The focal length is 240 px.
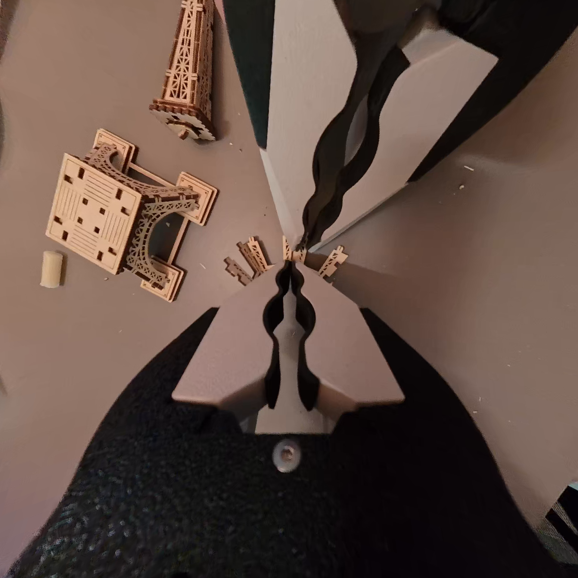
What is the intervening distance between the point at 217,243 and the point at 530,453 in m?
0.252

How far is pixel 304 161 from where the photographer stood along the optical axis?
9.4 cm

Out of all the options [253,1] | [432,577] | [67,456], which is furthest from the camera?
[67,456]

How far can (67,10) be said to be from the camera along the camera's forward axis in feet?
0.471

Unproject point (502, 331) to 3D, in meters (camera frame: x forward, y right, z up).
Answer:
(0.149, 0.131, -0.026)

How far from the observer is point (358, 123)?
0.137 metres

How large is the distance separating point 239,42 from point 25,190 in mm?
200

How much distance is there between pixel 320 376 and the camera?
7.0cm

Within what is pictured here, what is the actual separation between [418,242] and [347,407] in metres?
0.118

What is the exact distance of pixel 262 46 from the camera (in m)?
0.068

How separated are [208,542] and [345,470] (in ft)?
0.085

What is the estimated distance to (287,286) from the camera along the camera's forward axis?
5.11 inches

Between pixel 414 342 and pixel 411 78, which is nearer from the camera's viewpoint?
pixel 411 78

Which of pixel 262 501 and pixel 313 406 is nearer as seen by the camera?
pixel 262 501

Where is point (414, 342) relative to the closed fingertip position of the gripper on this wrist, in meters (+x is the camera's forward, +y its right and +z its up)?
(0.005, 0.082, -0.049)

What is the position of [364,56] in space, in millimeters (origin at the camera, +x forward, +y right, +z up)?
(133, 42, 128)

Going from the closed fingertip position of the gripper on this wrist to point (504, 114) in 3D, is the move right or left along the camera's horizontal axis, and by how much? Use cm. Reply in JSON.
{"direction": "right", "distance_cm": 11.3}

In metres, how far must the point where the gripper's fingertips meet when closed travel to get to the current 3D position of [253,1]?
0.109

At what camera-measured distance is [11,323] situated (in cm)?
19.5

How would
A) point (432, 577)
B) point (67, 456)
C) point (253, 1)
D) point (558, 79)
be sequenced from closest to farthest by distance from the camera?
point (432, 577) → point (253, 1) → point (558, 79) → point (67, 456)

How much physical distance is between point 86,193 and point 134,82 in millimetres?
79

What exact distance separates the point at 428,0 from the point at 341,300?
0.513 ft

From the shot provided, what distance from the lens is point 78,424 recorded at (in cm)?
20.8

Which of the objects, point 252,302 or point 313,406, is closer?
point 313,406

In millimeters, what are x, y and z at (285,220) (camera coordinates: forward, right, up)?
(123, -2, 35)

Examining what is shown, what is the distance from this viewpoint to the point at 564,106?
123 mm

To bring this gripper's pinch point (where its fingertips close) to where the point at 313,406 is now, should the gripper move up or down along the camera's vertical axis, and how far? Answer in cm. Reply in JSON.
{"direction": "down", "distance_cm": 5.1}
